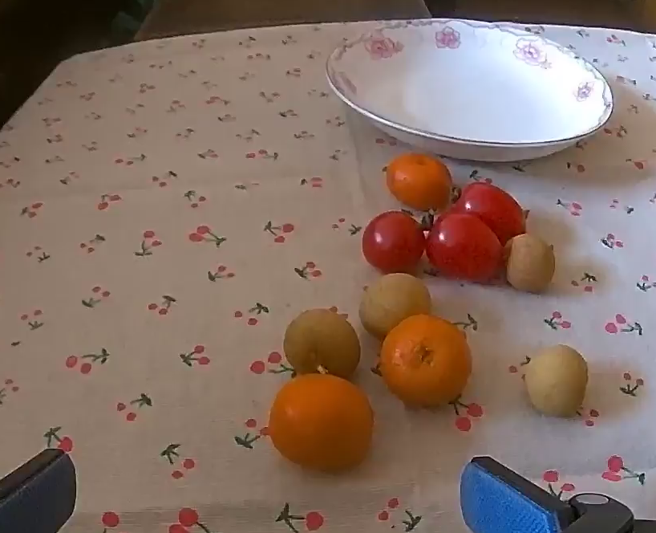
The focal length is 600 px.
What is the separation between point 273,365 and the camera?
0.240 m

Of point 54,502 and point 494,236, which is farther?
point 494,236

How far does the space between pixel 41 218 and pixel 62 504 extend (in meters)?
0.230

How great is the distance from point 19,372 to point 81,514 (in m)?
0.077

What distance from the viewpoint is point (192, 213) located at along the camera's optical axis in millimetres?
311

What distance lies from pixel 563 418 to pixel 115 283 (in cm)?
20.8

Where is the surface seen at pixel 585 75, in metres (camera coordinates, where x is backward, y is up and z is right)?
(-0.371, 0.133, 0.177)

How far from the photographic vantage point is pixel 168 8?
0.559m

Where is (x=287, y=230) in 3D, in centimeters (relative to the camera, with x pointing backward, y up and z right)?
(-30.1, 1.8, -2.0)

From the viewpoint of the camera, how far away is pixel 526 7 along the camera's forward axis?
46.51 inches

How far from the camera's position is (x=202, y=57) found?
1.539 ft

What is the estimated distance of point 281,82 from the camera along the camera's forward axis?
0.430 m

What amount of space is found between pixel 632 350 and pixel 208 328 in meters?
0.189

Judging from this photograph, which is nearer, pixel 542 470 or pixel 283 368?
pixel 542 470

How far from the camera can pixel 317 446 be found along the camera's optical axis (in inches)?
7.61

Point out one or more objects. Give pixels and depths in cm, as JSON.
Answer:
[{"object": "cherry-print tablecloth", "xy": [131, 278], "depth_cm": 27.6}, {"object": "empty white floral plate", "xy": [471, 98], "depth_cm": 39.2}]

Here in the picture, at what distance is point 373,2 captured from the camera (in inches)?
21.40

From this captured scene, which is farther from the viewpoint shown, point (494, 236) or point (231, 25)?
point (231, 25)
